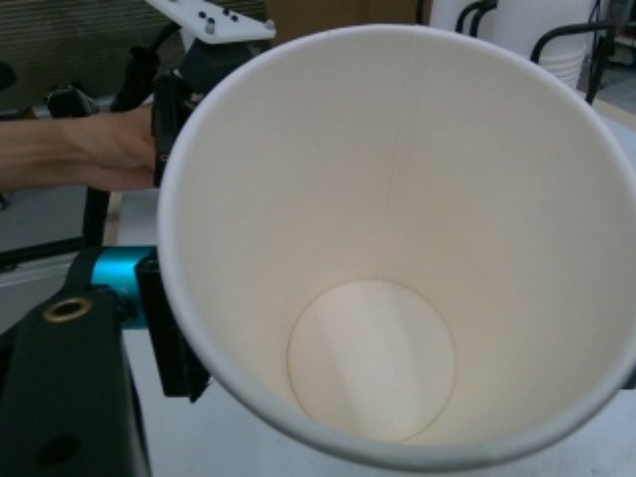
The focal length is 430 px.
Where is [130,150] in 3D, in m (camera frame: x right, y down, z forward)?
(-0.136, -0.065, 0.325)

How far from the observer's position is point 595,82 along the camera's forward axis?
326mm

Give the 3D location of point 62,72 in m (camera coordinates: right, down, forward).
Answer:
(-1.503, -0.983, 2.655)

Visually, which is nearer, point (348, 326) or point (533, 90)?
point (533, 90)

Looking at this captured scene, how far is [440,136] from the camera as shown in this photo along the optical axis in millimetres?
87

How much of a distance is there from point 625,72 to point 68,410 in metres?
2.77

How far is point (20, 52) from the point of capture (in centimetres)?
249.8

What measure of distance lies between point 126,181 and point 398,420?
0.32 meters

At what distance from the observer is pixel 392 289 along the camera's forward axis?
0.13 meters

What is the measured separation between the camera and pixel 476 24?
0.35m

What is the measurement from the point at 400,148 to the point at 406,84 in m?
0.01

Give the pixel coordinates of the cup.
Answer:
(406, 247)

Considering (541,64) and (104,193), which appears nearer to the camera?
(541,64)

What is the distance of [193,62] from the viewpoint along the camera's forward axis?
28.0 centimetres

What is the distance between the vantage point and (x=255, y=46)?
295mm

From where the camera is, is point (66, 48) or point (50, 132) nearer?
point (50, 132)

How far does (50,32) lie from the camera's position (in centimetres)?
252.5

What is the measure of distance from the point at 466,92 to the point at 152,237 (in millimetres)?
329
